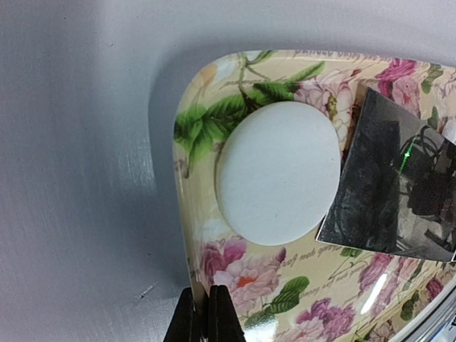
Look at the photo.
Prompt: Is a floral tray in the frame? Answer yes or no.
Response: yes

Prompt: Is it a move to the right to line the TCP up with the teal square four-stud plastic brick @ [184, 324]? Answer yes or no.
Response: I can't tell, because I don't see any teal square four-stud plastic brick.

